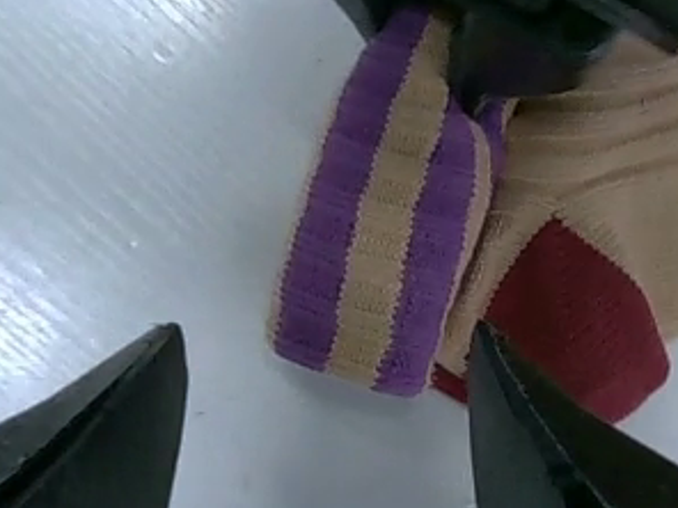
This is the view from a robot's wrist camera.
Q: Along the viewing direction, how far away is the spot at pixel (x=349, y=115)?
a) 19 cm b) 12 cm
A: a
Q: Compute the depth of the spot at pixel (x=555, y=58) in camera coordinates.
a) 13 cm b) 8 cm c) 5 cm
A: a
Q: Report the depth value at the spot at pixel (x=46, y=136).
a) 36 cm b) 60 cm c) 100 cm d) 22 cm
A: d
Q: Give me the depth of the spot at pixel (x=115, y=149).
a) 179 cm b) 22 cm c) 44 cm d) 89 cm
A: b
